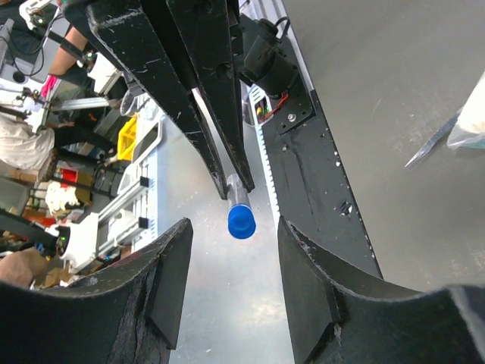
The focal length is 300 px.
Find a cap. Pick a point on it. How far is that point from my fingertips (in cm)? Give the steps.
Where the fingertips would meet: pixel (235, 224), depth ≈ 14.9 cm
Cap: pixel (241, 224), depth ≈ 13.5 cm
Ahead = object depth - fingertip depth = 13.5 - 14.9 = -1.4 cm
Right of the fingertips ≈ 0.3 cm
Down from the fingertips ≈ -0.2 cm
Total distance = sqrt(ahead^2 + right^2 + down^2) = sqrt((-1.4)^2 + 0.3^2 + (-0.2)^2) = 1.4 cm
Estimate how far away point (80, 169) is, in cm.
336.2
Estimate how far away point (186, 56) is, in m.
0.135
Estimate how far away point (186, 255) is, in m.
0.130
